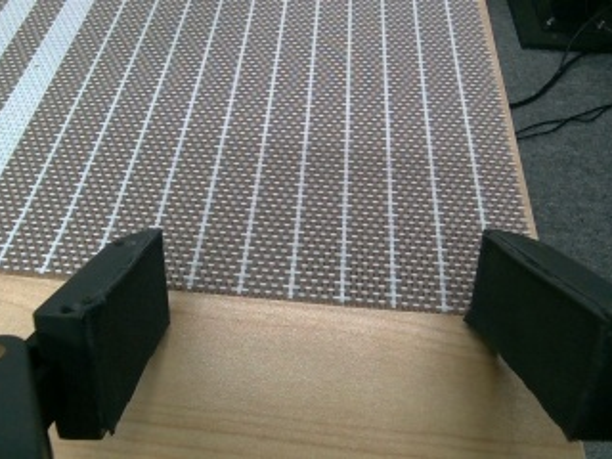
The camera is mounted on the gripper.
Operator: dist the point at (546, 429) to the point at (524, 222) (m)? No need to be exact.
Robot: 0.05 m.
Operator: What's the z-distance of the point at (546, 429) from the camera (m)? No need to be exact.
Robot: 0.09 m.
Operator: How far is the point at (461, 356) from where the picture was taken (m)? No need to be exact.
Robot: 0.10 m.
Operator: Estimate how far from the lens the point at (551, 29) is. (Unit: m) No need to be exact.
Robot: 1.20 m.
Operator: Of the point at (570, 423) and the point at (327, 96), which lies nearer to the camera?
Robot: The point at (570, 423).
Operator: Give the depth of the point at (471, 159) relative to the camera. (Unit: m) No need to be exact.
Robot: 0.13 m.
Operator: Checking: how far is the point at (471, 159) from the point at (570, 423) (m)? No need to be exact.
Robot: 0.08 m.
Operator: Guess how far the point at (524, 222) is from the lens. (Unit: m) No need to be exact.
Robot: 0.12 m.
